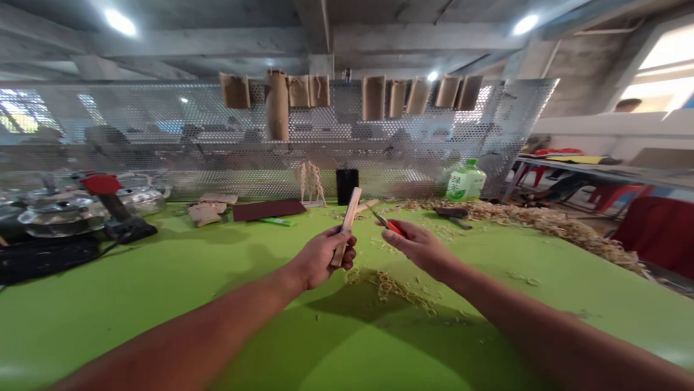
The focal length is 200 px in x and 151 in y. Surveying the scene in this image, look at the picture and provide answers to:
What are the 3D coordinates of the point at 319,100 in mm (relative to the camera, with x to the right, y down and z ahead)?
(-80, -364, 572)

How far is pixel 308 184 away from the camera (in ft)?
2.30

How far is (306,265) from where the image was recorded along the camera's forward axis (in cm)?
26.7

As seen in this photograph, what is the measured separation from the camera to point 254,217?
0.61 meters

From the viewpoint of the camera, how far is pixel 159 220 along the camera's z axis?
578 mm

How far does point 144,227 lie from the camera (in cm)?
48.3

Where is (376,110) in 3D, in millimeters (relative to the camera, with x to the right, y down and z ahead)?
(87, -337, 606)

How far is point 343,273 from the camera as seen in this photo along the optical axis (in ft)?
1.22

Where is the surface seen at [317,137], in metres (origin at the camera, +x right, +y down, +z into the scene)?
(-0.725, -1.873, 4.812)

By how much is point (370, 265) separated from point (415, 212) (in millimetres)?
337

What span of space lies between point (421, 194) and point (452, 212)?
0.22 metres

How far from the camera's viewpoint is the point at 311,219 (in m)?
0.60

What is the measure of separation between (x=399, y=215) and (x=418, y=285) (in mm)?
324

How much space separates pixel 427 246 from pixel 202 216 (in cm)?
62.1

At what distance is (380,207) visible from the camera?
0.70 meters

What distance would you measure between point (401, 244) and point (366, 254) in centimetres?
16.2

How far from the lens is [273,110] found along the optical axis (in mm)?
543
